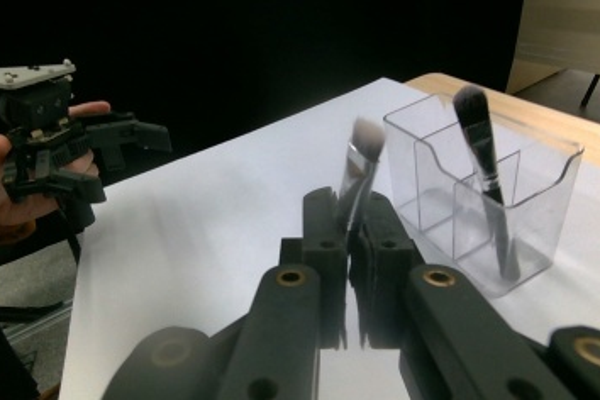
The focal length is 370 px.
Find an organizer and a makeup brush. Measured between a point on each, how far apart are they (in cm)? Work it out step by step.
Organizer: pixel (443, 205), depth ≈ 27.0 cm
Makeup brush: pixel (470, 99), depth ≈ 22.9 cm
Gap in the image plane ≈ 6.8 cm
Depth gap = 27.0 − 22.9 = 4.1 cm
Total distance = √(gap in the image plane² + depth gap²) = √(6.8² + 4.1²) = 7.9 cm
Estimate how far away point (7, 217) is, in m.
0.363
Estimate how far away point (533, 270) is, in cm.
26.1
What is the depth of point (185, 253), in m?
0.377
